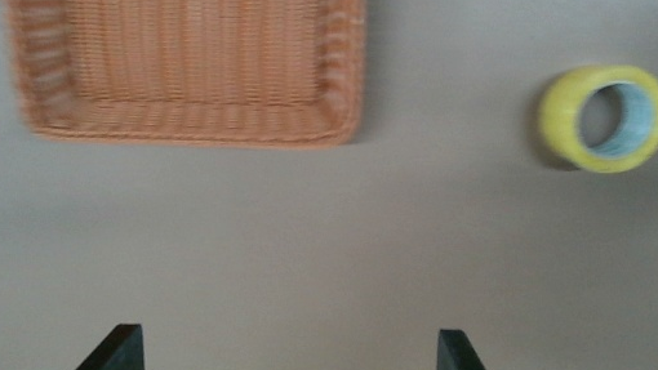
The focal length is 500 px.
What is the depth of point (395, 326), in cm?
61.7
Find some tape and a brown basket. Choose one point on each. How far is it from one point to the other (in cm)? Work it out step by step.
Tape: at (641, 132), depth ≈ 52.3 cm
Brown basket: at (187, 12), depth ≈ 53.2 cm
Gap in the image plane ≈ 49.7 cm
Depth gap = 53.2 - 52.3 = 0.9 cm
Straight-line distance = √(gap in the image plane² + depth gap²) = √(49.7² + 0.9²) = 49.7 cm
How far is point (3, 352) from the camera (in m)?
0.637
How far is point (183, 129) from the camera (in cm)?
52.2
